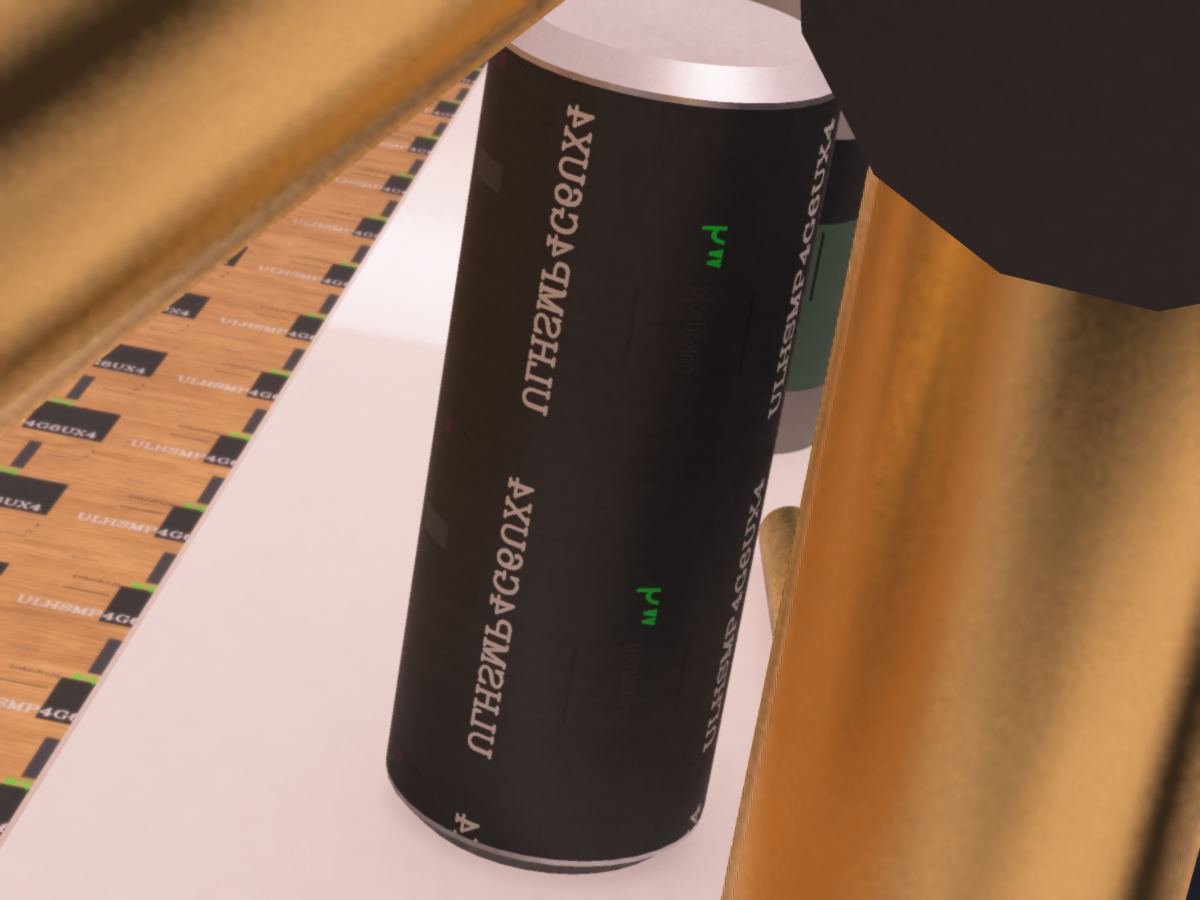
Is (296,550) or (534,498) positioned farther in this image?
(296,550)

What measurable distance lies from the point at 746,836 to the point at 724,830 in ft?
0.72

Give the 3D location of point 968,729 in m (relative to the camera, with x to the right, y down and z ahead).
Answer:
(0.031, 0.024, 0.248)

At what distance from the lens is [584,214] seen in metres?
0.42

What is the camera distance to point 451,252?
0.73 metres

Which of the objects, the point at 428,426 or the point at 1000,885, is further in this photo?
the point at 428,426

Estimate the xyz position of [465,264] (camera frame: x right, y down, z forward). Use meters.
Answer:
(-0.020, -0.028, 0.441)

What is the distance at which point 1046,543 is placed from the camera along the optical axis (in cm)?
24.0

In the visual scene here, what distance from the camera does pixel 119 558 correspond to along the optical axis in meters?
2.61

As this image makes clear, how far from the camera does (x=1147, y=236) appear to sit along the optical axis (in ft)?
0.72

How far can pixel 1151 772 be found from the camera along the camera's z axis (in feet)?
0.82

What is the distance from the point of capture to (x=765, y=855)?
0.27 meters

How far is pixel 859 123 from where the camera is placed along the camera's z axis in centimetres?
22.3

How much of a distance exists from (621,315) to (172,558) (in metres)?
2.24

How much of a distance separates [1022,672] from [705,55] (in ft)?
0.62

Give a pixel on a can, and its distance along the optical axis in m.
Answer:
(607,425), 0.431 m

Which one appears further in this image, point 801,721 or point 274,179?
point 801,721

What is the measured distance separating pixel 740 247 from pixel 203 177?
0.770ft
